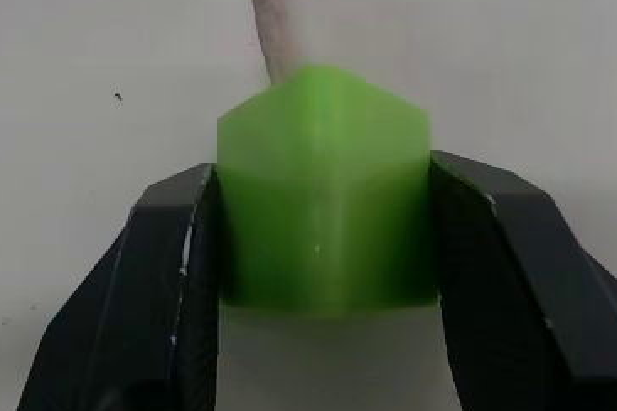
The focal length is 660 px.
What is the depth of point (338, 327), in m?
0.092
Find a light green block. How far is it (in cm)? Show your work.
Location: (322, 157)
Edge pixels: (320, 66), (330, 313)
Size in the image = sqrt((330 - 320)^2 + (313 - 66)^2) = 247 px
Real size: about 3.0 cm
Depth = focal length * real size / size in the image = 660 * 3.0 / 247 = 8.0 cm
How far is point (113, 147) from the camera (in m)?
0.106
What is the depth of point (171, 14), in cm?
11.1
